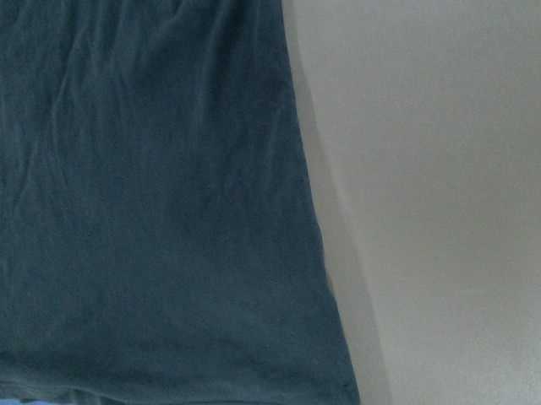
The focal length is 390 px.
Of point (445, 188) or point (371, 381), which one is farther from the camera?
point (371, 381)

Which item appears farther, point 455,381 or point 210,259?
point 210,259

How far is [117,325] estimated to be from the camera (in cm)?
30.4

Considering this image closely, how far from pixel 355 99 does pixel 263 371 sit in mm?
189

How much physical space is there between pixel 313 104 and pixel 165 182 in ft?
0.388

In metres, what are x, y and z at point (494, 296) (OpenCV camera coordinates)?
(0.126, 0.054, 0.220)

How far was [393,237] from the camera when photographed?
0.235m

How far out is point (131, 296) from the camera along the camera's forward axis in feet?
0.977

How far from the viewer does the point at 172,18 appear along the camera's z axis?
0.859ft

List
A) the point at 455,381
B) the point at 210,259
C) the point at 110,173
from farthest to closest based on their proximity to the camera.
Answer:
1. the point at 110,173
2. the point at 210,259
3. the point at 455,381

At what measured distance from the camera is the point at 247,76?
25.2 centimetres

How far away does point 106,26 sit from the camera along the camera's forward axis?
28.1 cm

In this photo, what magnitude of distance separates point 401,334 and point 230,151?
0.522 feet

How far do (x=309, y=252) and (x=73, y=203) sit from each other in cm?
19.3

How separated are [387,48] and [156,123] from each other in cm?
16.1

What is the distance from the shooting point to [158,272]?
0.946ft

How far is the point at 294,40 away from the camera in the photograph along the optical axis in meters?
0.242

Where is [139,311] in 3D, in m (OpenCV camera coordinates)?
(-0.100, 0.084, 0.296)

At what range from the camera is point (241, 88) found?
0.835 ft

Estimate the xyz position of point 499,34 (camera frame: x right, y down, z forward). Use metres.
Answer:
(0.121, -0.089, 0.207)

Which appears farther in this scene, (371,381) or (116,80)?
(116,80)

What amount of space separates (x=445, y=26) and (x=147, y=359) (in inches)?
11.81

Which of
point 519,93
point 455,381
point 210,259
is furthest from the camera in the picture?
point 210,259
